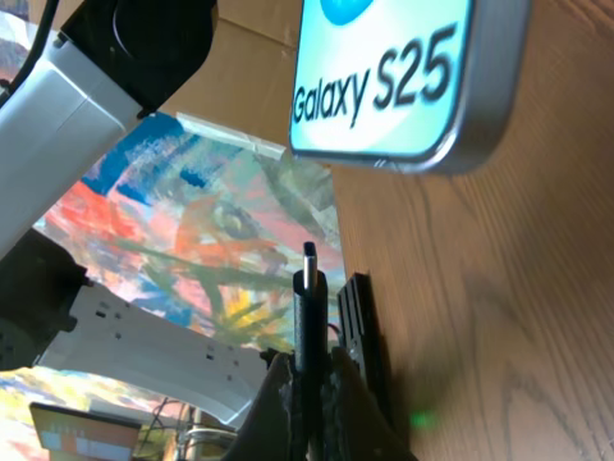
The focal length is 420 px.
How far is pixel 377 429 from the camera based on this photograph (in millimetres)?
63

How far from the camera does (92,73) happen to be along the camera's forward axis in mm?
204

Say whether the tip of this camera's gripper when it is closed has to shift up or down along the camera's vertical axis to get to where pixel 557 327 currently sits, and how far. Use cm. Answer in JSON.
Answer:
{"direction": "down", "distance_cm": 3.8}

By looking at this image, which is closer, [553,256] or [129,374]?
[553,256]

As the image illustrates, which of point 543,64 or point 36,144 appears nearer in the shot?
point 36,144

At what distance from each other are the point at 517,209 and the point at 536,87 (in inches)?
4.73

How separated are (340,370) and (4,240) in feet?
0.896

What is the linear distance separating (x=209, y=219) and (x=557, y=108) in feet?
2.606

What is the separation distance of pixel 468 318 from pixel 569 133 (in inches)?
7.19

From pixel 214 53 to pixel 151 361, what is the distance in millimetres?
564

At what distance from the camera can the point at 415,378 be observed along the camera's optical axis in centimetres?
44.9

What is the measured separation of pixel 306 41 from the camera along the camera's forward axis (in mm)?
100

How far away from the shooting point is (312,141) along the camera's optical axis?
0.303 ft

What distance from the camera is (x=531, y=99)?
395 mm

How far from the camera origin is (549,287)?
32.6 cm

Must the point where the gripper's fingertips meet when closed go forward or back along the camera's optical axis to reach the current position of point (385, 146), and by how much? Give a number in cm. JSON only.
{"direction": "back", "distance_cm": 3.3}

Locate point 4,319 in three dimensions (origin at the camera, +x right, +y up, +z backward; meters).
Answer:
(-0.211, -0.062, -0.283)

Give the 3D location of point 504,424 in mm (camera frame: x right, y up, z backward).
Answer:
(156, -153, -331)

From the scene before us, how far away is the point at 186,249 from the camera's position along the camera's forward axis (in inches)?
42.40

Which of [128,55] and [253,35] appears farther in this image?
[253,35]

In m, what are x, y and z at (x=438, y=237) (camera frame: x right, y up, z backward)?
(0.148, -0.008, -0.474)

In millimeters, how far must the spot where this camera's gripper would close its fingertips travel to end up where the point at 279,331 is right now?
1304

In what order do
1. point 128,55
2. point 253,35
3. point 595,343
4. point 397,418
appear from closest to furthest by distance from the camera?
point 128,55 → point 595,343 → point 397,418 → point 253,35

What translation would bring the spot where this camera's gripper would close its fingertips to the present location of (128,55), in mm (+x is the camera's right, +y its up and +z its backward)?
(-86, 120, -106)

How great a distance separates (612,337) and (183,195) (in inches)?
33.38

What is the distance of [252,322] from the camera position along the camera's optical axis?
1.318 meters

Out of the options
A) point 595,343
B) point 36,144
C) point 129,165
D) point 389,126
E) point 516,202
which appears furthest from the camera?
point 129,165
